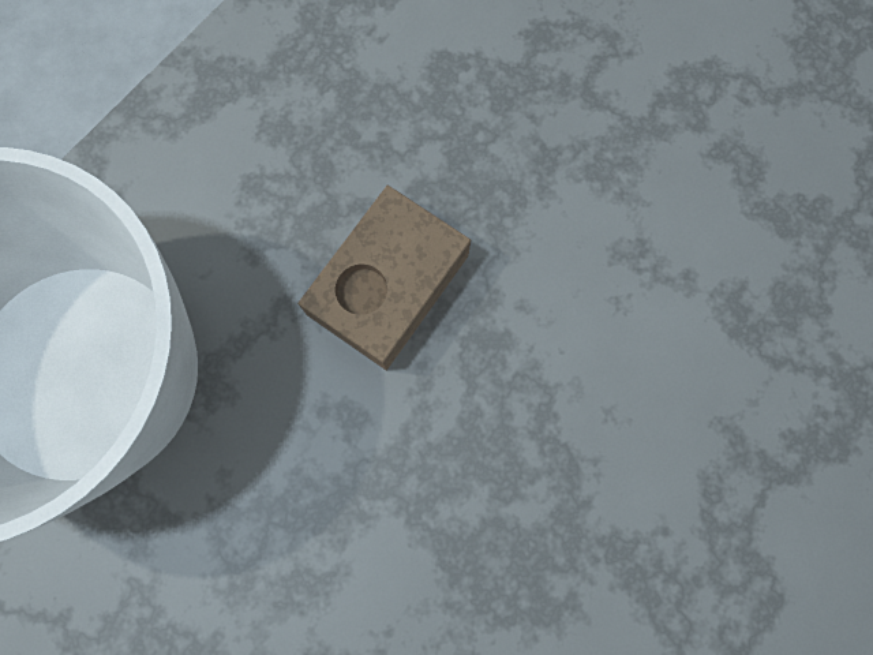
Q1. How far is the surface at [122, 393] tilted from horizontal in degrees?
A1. roughly 0°

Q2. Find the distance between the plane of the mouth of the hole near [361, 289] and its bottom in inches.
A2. roughly 0.3 in

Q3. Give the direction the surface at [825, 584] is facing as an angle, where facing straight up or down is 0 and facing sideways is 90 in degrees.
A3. roughly 0°

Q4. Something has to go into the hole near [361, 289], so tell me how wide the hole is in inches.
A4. roughly 0.8 in

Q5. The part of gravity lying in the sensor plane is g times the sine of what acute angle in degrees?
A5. roughly 12°

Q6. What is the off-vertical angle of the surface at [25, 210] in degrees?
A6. roughly 12°

